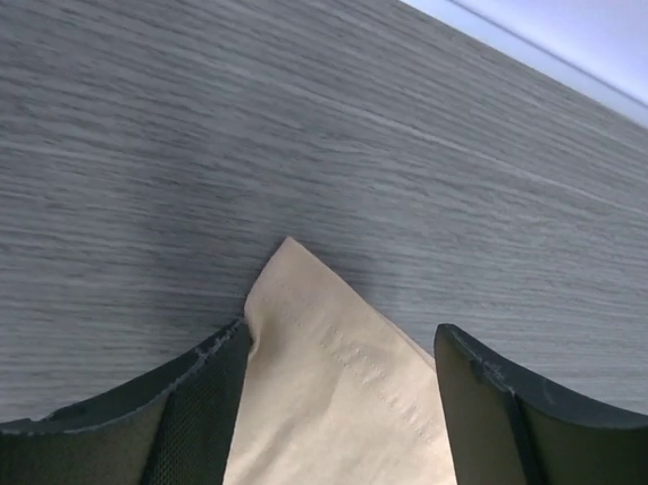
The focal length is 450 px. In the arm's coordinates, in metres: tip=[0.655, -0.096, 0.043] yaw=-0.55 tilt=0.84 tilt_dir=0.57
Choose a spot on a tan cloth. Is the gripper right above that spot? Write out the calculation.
Tan cloth: at (342, 456)
Where the gripper would land: (324, 318)
Offset right in the image ≈ 0.009 m
Offset up in the image ≈ -0.058 m
Image right, in the arm's axes = (cos(yaw), sin(yaw)) = (cos(-0.55), sin(-0.55)) = (0.853, -0.523)
Image up, in the arm's axes = (-sin(yaw), cos(yaw)) = (0.523, 0.853)
Move = offset right · image right + offset up · image up = 0.009 · (0.853, -0.523) + (-0.058) · (0.523, 0.853) = (-0.023, -0.054) m
Target = tip + move = (0.655, -0.096) + (-0.023, -0.054) = (0.632, -0.150) m
Length of the move = √((-0.023)² + (-0.054)²) = 0.059 m
Lined up (within 0.02 m)? 0.059 ≥ 0.02, so no
